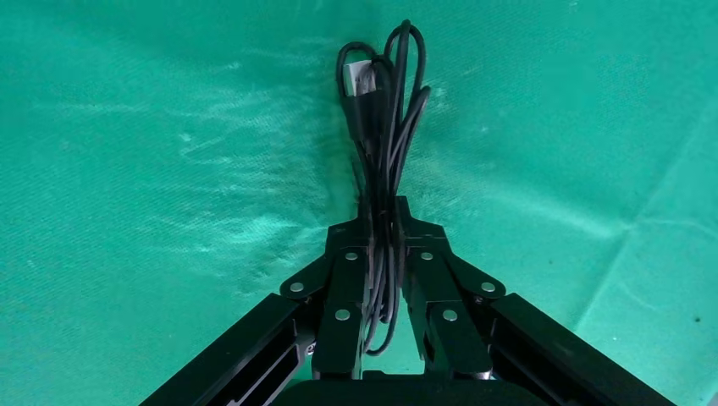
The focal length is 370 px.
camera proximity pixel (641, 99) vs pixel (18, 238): Pixel (18, 238).
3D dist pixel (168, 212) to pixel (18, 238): 6.2 centimetres.
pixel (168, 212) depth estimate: 16.5 centimetres.
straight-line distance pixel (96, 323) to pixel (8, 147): 8.7 centimetres.
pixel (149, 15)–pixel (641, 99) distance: 22.5 centimetres.
